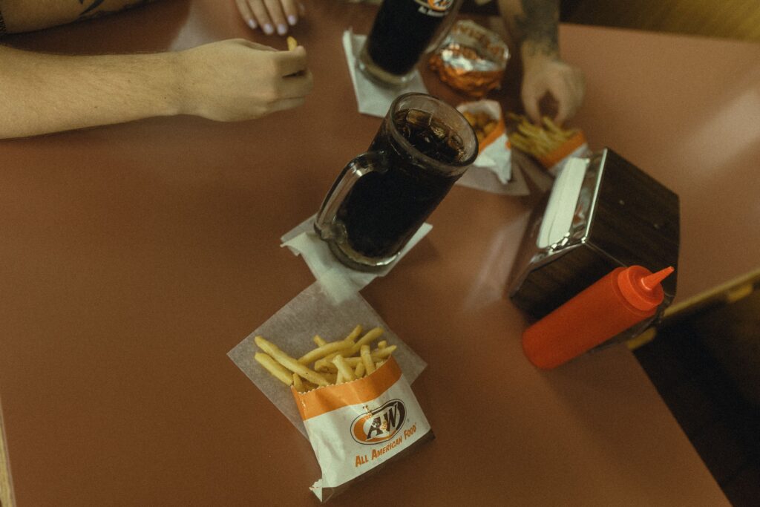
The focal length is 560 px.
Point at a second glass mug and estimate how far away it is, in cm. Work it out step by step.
Position in the image: (396, 182)
Edge pixels: (338, 259), (452, 107)
Size in pixels = √((452 - 338)² + (259 - 107)²) = 190 px
Physical size ≈ 16.5 cm
Distance = focal length · physical size / size in pixels = 560 · 16.5 / 190 = 48.6 cm
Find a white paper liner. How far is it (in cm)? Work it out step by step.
Position in the image: (300, 341)
Edge pixels: (233, 360), (384, 322)
Size in pixels = √((384 - 233)² + (360 - 322)²) = 156 px
Physical size ≈ 13.9 cm
Distance = focal length · physical size / size in pixels = 560 · 13.9 / 156 = 49.9 cm
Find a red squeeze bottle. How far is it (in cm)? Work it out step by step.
Position in the image: (595, 315)
Edge pixels: (527, 355), (672, 269)
Size in pixels = √((672 - 527)² + (355 - 269)²) = 169 px
Physical size ≈ 15.0 cm
Distance = focal length · physical size / size in pixels = 560 · 15.0 / 169 = 49.7 cm
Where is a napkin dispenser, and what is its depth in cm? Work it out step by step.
Position in the image: (596, 233)
Edge pixels: (509, 291), (666, 188)
Size in pixels = √((666 - 509)² + (291 - 188)²) = 188 px
Physical size ≈ 19.1 cm
Distance = focal length · physical size / size in pixels = 560 · 19.1 / 188 = 56.9 cm
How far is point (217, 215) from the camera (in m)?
0.532
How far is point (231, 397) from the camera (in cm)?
44.9
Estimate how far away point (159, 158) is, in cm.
54.6
